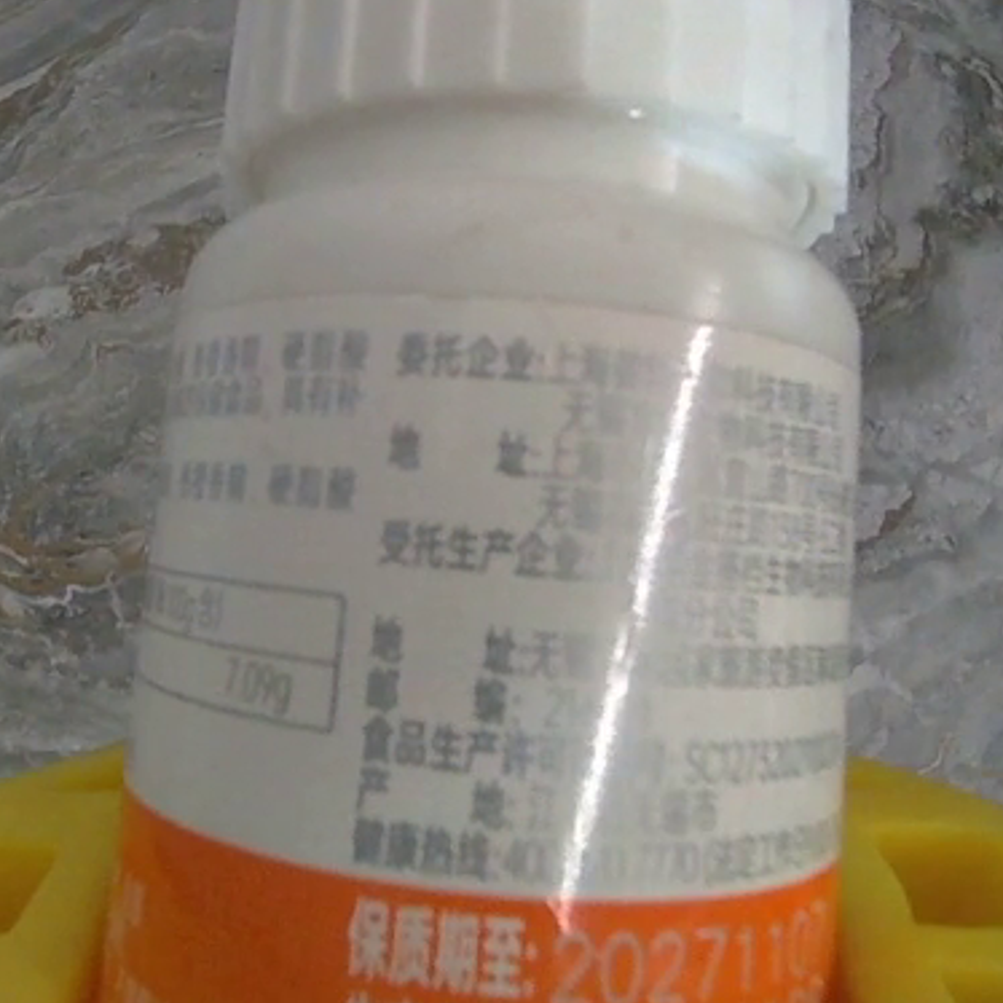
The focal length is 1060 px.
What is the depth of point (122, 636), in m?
0.272
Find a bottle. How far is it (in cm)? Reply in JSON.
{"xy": [505, 500], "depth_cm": 5.2}
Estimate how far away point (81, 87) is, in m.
0.377
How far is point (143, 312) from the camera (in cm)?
32.7
